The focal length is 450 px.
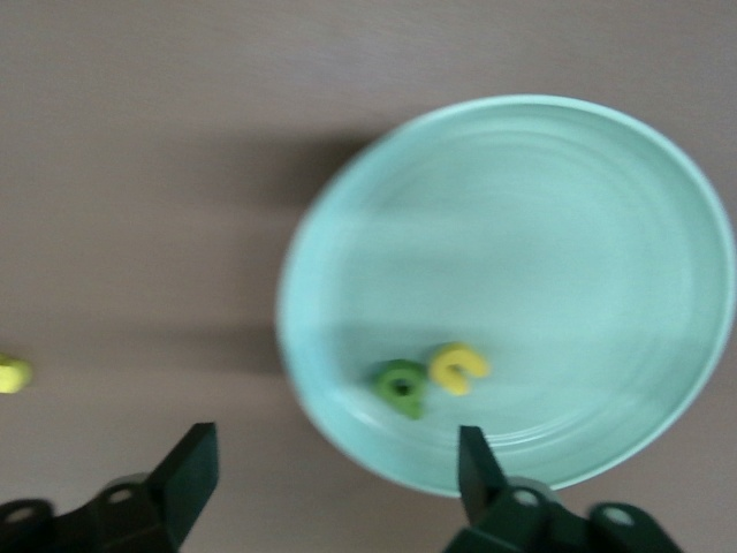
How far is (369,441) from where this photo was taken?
0.769ft

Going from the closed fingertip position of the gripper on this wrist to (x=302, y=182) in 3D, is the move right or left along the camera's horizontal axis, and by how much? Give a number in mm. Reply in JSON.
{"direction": "left", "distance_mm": 21}

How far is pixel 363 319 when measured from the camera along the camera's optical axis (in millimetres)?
222

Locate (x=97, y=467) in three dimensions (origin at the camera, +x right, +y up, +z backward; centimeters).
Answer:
(-16.7, -11.5, -26.9)

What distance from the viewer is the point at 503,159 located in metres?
0.189

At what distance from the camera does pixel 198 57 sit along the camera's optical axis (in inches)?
7.26

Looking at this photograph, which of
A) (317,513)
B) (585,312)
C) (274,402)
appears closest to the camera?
(585,312)

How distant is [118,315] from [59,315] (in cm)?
3.2

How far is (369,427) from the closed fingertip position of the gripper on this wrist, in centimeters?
7.6

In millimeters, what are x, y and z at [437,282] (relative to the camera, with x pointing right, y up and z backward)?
(31, -2, -214)

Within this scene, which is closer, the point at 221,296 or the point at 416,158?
the point at 416,158

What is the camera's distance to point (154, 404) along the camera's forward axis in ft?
0.823

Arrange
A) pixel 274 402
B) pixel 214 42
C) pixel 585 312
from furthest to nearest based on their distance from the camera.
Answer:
pixel 274 402 > pixel 585 312 > pixel 214 42

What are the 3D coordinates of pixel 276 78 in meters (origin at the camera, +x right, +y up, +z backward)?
(-0.040, 0.084, -0.186)

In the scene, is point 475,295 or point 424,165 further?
point 475,295

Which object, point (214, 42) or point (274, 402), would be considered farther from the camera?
point (274, 402)

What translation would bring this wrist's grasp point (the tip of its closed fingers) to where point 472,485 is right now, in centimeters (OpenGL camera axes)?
(4.0, 0.1, 3.7)

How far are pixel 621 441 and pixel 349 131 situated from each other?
0.199 m

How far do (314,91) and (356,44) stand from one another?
0.99 inches

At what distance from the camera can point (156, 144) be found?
0.651 feet

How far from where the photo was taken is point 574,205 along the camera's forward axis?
19.6cm

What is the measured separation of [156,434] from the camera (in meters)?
0.259

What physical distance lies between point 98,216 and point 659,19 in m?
0.257

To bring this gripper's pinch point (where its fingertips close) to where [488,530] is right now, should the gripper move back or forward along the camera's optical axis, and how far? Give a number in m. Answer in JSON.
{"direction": "back", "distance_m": 0.074}

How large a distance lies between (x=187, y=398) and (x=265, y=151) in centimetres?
14.4

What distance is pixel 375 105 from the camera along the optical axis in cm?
18.9

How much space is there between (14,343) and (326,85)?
0.711 feet
